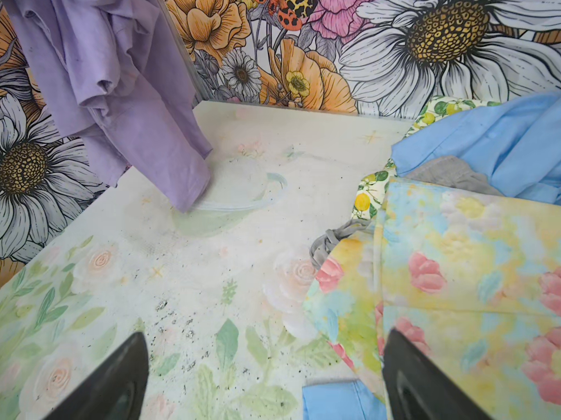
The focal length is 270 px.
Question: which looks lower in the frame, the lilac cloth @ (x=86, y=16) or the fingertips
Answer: The fingertips are lower in the frame.

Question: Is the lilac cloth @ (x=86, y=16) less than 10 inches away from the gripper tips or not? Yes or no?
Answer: No.

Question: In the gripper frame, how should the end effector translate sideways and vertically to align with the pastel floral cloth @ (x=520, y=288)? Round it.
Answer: The gripper should go 8 inches to the right and 3 inches down.

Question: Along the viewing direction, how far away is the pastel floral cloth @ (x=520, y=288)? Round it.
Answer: The depth is 9 inches.

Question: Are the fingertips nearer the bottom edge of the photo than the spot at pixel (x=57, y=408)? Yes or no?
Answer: No.

